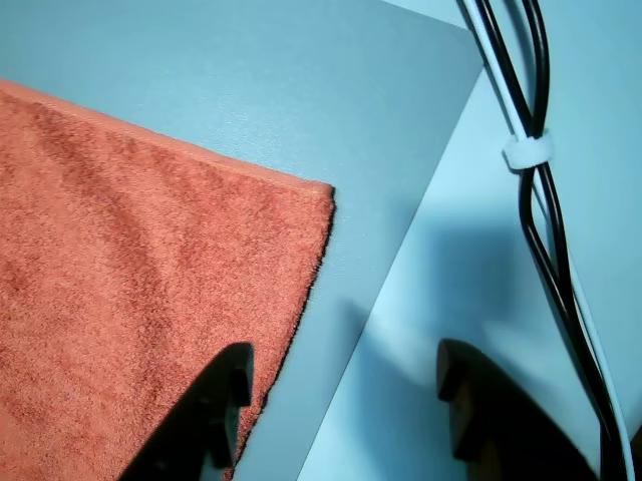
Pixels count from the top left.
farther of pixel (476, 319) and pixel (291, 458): pixel (291, 458)
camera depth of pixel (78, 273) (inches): 7.2
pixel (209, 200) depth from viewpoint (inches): 6.6
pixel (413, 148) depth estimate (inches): 6.1
